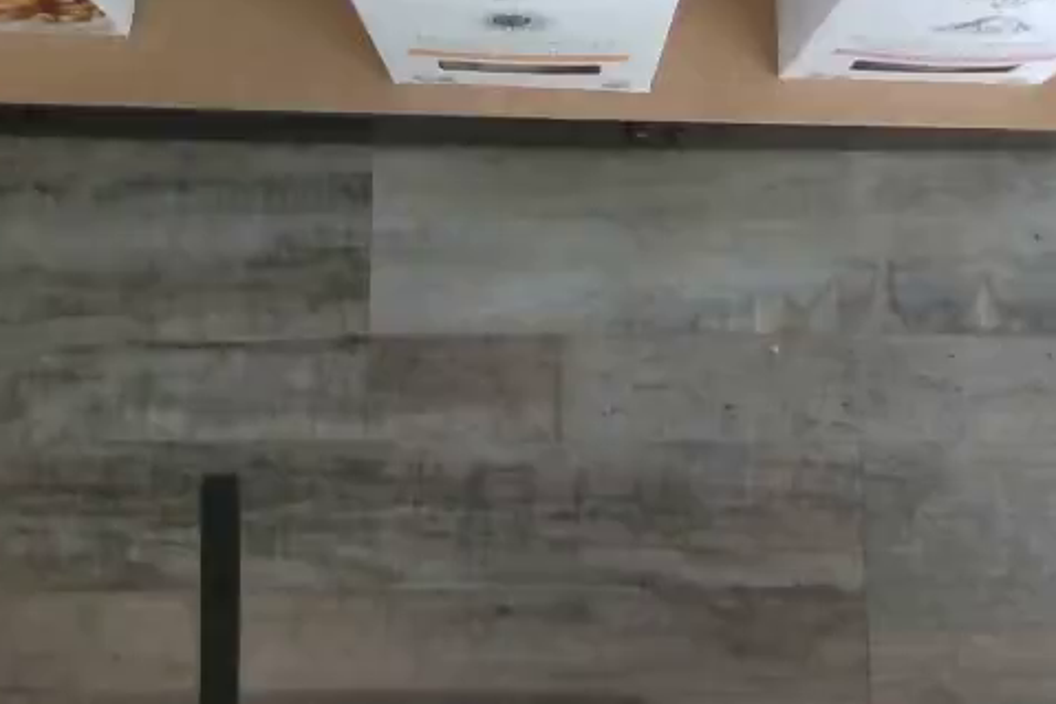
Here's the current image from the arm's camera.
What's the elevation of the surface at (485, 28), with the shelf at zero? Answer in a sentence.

Relative to the shelf, the height of the surface at (485, 28) is 10.5 cm.

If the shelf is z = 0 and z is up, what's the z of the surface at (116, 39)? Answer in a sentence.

Measured up from the shelf, the surface at (116, 39) is at 0.0 cm.

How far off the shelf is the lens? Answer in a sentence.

The lens's height over the shelf is 60.0 cm.

